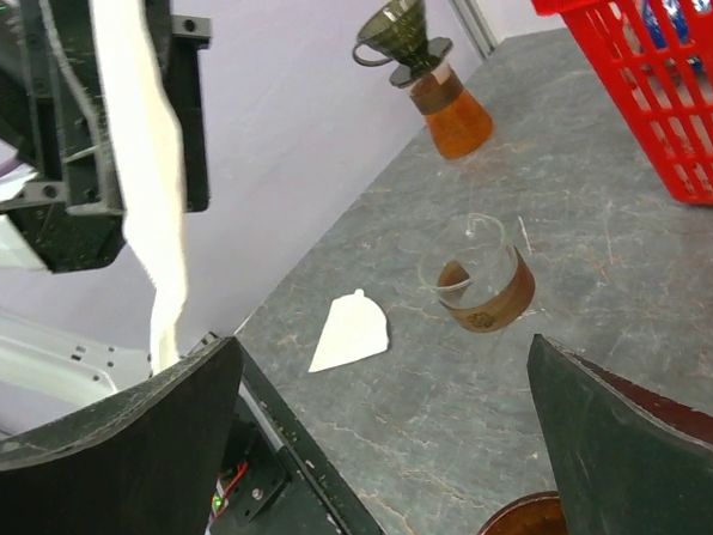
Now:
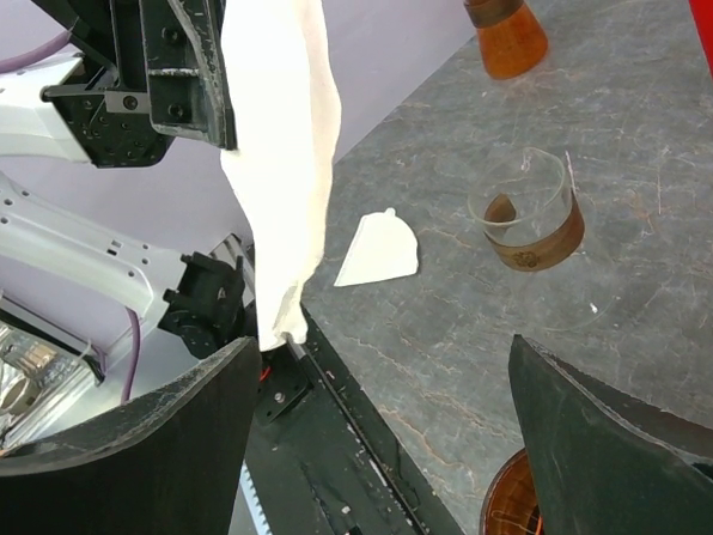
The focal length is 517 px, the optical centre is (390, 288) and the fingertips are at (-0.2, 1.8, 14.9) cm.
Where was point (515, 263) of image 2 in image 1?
[472, 326]
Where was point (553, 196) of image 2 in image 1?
[498, 256]
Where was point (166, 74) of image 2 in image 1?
[77, 158]
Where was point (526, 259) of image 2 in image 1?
[481, 319]
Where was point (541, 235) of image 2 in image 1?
[493, 295]
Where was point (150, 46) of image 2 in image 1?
[66, 137]
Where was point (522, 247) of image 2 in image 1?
[474, 308]
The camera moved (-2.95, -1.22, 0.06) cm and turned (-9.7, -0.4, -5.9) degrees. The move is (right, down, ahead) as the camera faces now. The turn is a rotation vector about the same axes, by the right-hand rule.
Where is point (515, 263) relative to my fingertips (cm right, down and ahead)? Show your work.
In image 1: (472, 326)
Lens distortion: small
With the camera's turn undone = (472, 326) rotated by (9.7, 0.4, 5.9) degrees = (476, 247)
Disparity in x = 476 - 515 = -39 px
Pixels from centre = 476 - 390 = 86 px
Depth = (focal length · move right - pixels from centre · move ahead) / disparity = (517 · (-2.95) - 86 · 0.06) / (-39) = (-1525.15 - 5.16) / (-39) = -1530.31 / (-39) = 39.2 cm
Right of the camera = (x - centre x) · depth / focal length = (515 - 390) · 39.2 / 517 = 9.5 cm
Down from the camera = (y - centre y) · depth / focal length = (263 - 288) · 39.2 / 517 = -1.9 cm
Offset = (right, down, depth) - fingertips = (9.5, -1.9, 39.2) - (-0.2, 1.8, 14.9) = (9.7, -3.7, 24.3) cm
Is that point where the fingertips would close? no
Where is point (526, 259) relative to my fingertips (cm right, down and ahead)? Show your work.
In image 1: (481, 319)
Lens distortion: small
With the camera's turn undone = (481, 319) rotated by (9.7, 0.4, 5.9) degrees = (486, 241)
Disparity in x = 486 - 526 = -40 px
Pixels from centre = 486 - 390 = 96 px
Depth = (focal length · move right - pixels from centre · move ahead) / disparity = (517 · (-2.95) - 96 · 0.06) / (-40) = (-1525.15 - 5.76) / (-40) = -1530.91 / (-40) = 38.3 cm
Right of the camera = (x - centre x) · depth / focal length = (526 - 390) · 38.3 / 517 = 10.1 cm
Down from the camera = (y - centre y) · depth / focal length = (259 - 288) · 38.3 / 517 = -2.1 cm
Offset = (right, down, depth) - fingertips = (10.1, -2.1, 38.3) - (-0.2, 1.8, 14.9) = (10.3, -3.9, 23.4) cm
Is that point where the fingertips would close? no
